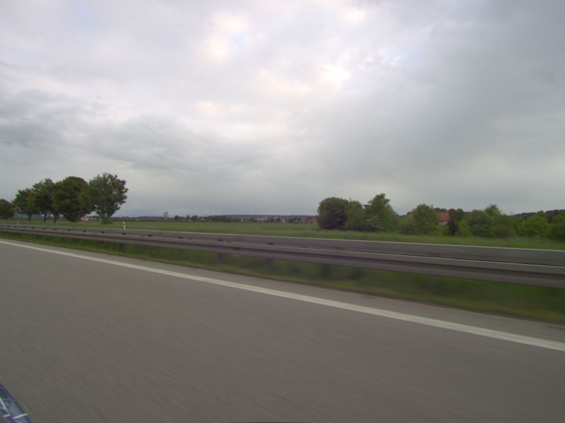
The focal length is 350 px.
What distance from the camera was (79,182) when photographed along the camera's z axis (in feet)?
245

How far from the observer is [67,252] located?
13931 millimetres

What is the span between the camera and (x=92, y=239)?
15.2 metres

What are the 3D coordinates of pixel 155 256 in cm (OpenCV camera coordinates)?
(-434, 149, 1189)

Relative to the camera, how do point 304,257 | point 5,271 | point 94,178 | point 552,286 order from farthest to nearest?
point 94,178
point 5,271
point 304,257
point 552,286

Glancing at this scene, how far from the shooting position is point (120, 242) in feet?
44.5

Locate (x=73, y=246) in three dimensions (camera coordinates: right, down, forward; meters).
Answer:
(-9.65, 1.58, 15.98)

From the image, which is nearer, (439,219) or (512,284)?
(512,284)

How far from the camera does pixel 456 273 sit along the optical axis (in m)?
5.94

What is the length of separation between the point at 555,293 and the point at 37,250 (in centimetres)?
1794

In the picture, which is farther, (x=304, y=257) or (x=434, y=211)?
(x=434, y=211)

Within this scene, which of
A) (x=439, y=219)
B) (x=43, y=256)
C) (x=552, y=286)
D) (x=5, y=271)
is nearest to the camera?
(x=552, y=286)

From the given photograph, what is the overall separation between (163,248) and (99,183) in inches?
2338

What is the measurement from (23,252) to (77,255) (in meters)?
3.49

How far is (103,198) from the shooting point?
61584 mm

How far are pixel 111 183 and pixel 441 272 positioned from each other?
224 feet

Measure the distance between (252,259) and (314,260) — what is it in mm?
2769

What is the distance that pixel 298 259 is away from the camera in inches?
315

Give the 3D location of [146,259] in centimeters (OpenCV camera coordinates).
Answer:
(-445, 154, 1139)

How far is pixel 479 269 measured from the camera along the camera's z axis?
229 inches

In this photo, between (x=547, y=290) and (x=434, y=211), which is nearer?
(x=547, y=290)

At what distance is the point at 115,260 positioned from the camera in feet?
37.3

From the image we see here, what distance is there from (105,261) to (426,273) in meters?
9.67
